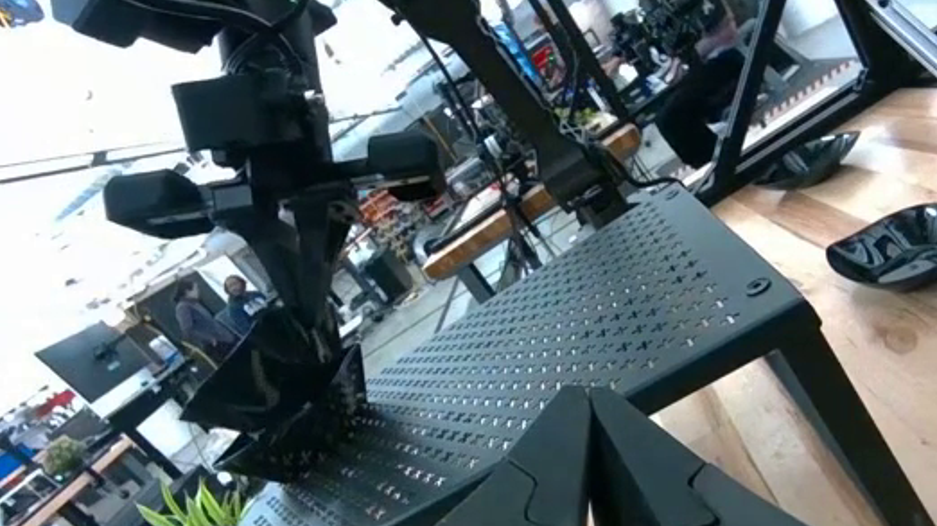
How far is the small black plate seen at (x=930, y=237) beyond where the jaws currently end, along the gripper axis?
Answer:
270 mm
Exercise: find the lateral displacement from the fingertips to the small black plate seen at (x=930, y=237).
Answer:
right: 237 mm
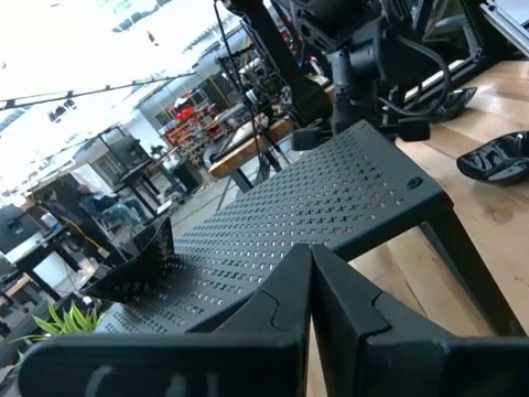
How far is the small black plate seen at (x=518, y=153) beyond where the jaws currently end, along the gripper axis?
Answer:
272 mm
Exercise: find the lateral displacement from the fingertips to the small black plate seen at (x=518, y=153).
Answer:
right: 237 mm
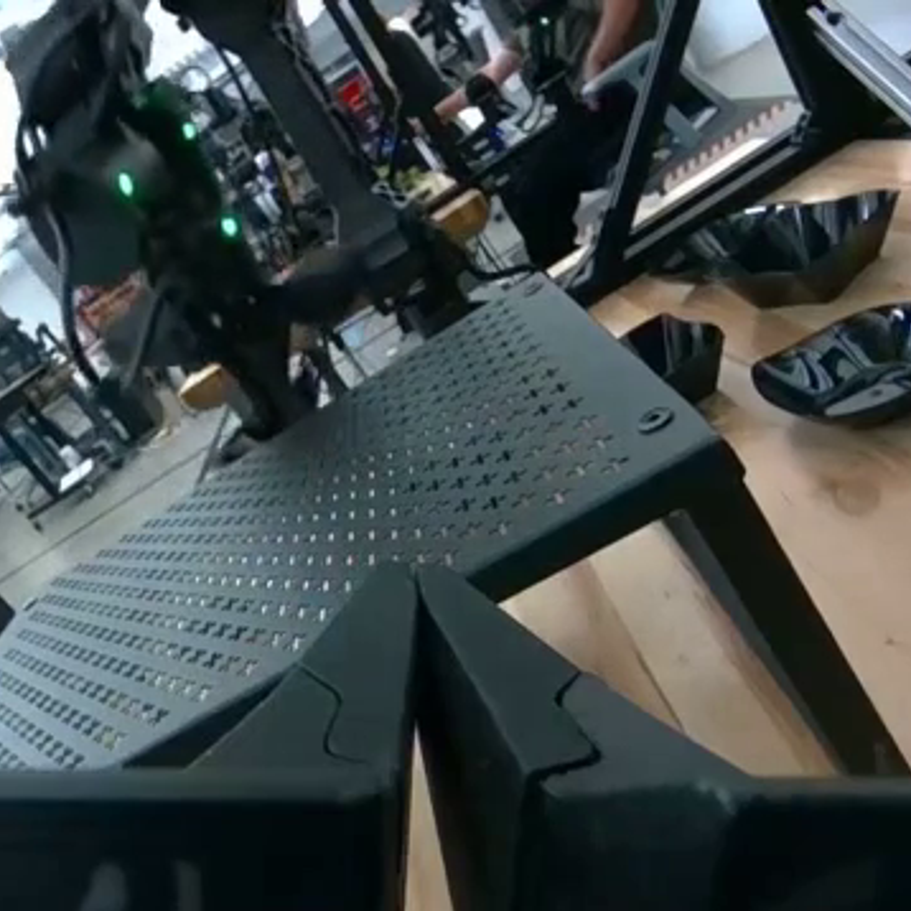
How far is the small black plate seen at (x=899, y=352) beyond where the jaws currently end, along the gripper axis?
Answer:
271 mm
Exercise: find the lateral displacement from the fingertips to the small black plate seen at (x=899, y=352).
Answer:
right: 238 mm
